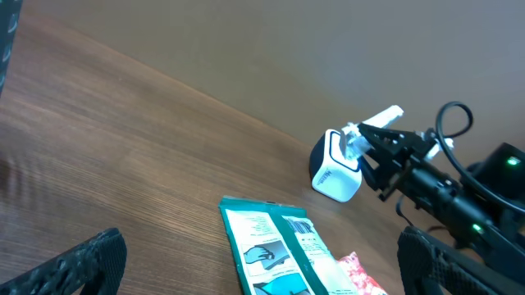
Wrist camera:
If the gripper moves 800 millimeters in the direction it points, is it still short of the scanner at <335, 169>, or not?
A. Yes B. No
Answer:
B
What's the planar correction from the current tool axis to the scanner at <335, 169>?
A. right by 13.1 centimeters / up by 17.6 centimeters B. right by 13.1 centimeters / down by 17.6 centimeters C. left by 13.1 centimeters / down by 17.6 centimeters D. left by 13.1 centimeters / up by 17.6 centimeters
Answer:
B
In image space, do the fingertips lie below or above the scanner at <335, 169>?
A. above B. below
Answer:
B
